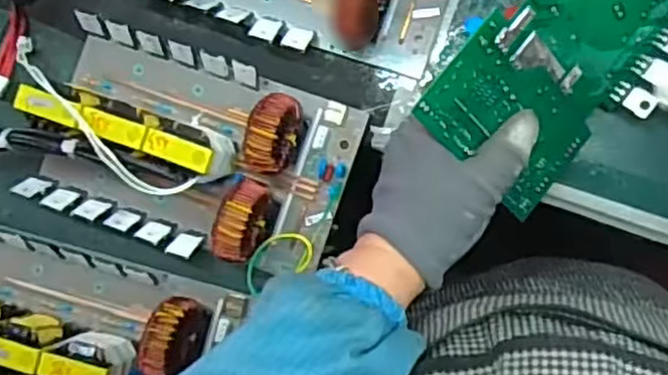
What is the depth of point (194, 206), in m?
0.432
